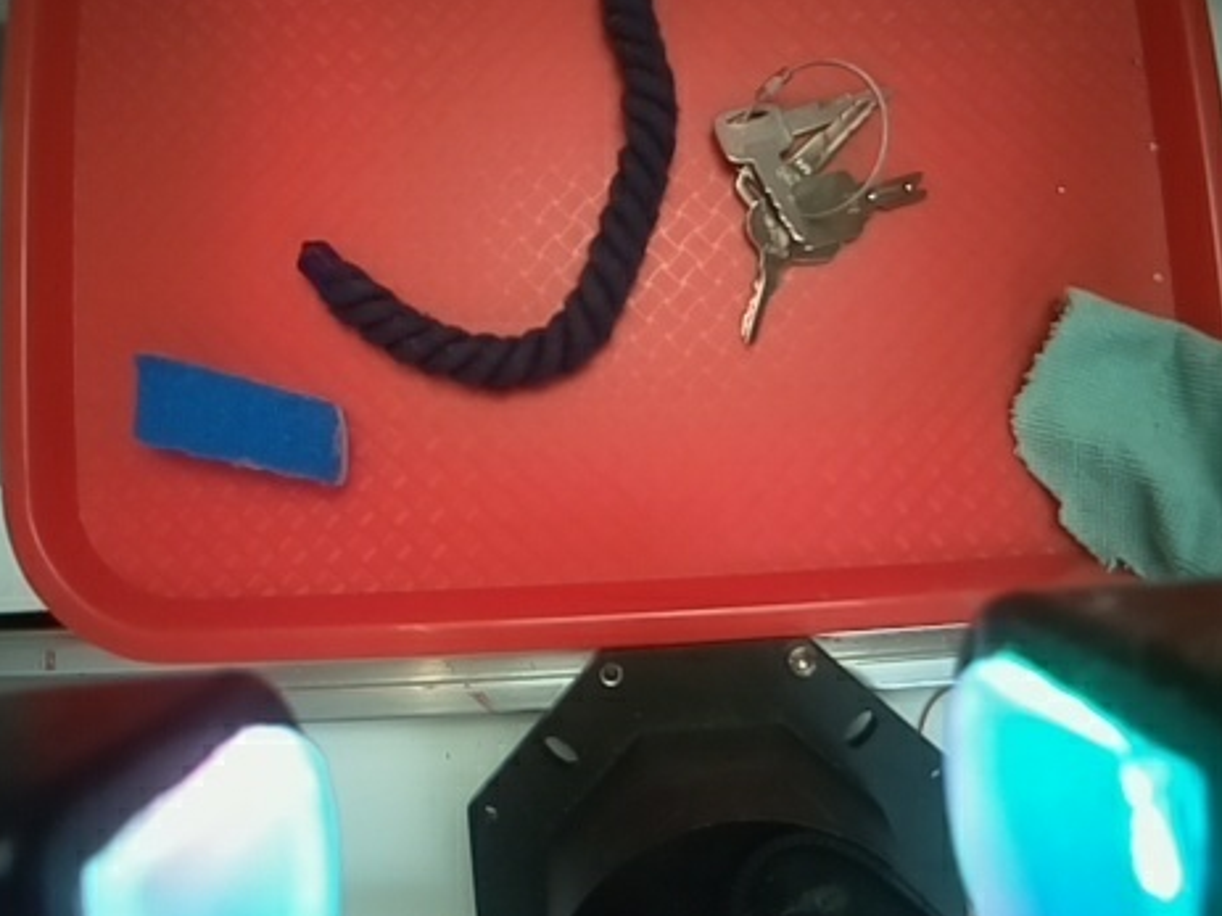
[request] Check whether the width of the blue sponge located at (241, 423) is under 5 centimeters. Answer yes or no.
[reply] yes
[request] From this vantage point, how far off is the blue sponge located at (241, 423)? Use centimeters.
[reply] 28.0 centimeters
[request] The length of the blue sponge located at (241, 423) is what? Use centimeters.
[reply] 7.2 centimeters
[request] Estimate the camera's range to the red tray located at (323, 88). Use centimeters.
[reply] 30.2 centimeters
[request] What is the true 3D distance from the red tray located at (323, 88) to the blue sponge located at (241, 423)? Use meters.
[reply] 0.121 meters
